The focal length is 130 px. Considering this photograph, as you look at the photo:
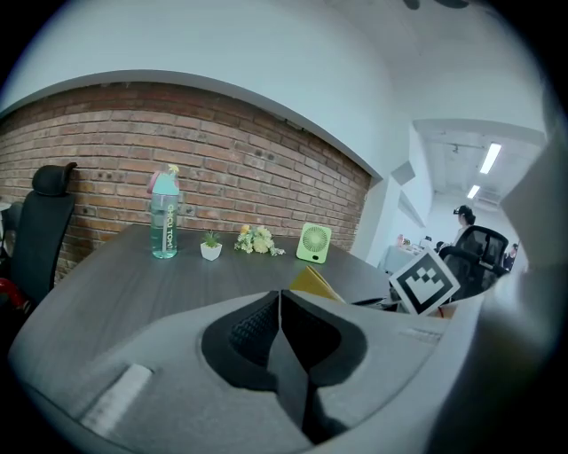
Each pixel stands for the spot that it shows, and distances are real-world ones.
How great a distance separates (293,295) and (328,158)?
99.8 centimetres

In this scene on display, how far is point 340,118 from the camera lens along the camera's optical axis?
65.8cm

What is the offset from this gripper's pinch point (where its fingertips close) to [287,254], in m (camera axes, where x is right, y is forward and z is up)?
(0.017, 0.492, -0.082)

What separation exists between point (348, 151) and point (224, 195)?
84.3cm

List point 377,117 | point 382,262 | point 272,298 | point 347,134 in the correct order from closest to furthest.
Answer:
point 272,298 → point 347,134 → point 377,117 → point 382,262

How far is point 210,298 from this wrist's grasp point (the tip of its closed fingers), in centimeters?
25.0

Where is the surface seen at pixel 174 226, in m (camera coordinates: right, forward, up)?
(-0.323, 0.338, -0.004)

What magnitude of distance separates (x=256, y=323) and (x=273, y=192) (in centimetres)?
73.0

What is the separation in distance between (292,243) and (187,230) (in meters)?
0.563

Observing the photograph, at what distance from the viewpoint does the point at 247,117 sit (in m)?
0.565

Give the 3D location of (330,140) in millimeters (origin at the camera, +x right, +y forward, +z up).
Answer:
(300, 730, 532)

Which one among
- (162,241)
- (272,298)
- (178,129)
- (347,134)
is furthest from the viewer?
(347,134)

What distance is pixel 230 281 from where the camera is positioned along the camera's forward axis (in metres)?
0.333

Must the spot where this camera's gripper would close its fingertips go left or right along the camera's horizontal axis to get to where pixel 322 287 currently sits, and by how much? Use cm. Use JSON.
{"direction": "right", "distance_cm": 6.9}

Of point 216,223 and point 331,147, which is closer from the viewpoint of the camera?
point 216,223

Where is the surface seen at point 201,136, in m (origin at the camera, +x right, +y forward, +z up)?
(-0.381, 0.503, 0.415)

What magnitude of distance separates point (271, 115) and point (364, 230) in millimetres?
1253

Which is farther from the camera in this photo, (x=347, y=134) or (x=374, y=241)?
(x=374, y=241)

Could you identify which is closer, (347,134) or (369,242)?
(347,134)

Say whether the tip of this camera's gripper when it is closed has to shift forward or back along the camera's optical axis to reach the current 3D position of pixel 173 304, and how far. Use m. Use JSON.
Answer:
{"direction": "forward", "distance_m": 0.093}

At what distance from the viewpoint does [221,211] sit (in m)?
0.649

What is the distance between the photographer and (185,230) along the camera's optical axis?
1.845ft

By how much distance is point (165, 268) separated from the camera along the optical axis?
0.956 ft

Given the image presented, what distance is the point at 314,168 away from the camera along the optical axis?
2.756ft

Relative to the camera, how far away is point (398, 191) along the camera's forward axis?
3.860ft

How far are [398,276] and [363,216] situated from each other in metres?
1.315

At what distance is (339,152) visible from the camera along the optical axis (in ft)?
2.967
